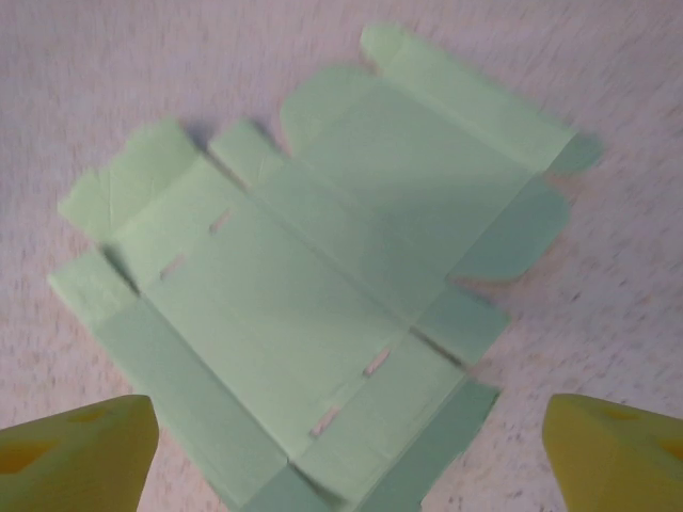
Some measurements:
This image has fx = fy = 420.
Input: how far away is the sheet at (320, 288) from the camera in this shot
(Unit: mm)
Output: 267 mm
Input: Ranking the spot at pixel (334, 141) and the spot at pixel (334, 363) by distance from the camera, which comes out farther?
Output: The spot at pixel (334, 141)
Input: Tell me the distance from the viewpoint to the spot at pixel (105, 459). (Unit: mm)
Output: 77 mm
Input: Depth comparison between the spot at pixel (327, 293) and the spot at pixel (127, 74): which is farther?
Output: The spot at pixel (127, 74)
Input: Depth comparison between the spot at pixel (143, 62) and the spot at pixel (504, 129): which is farther?
Output: The spot at pixel (143, 62)
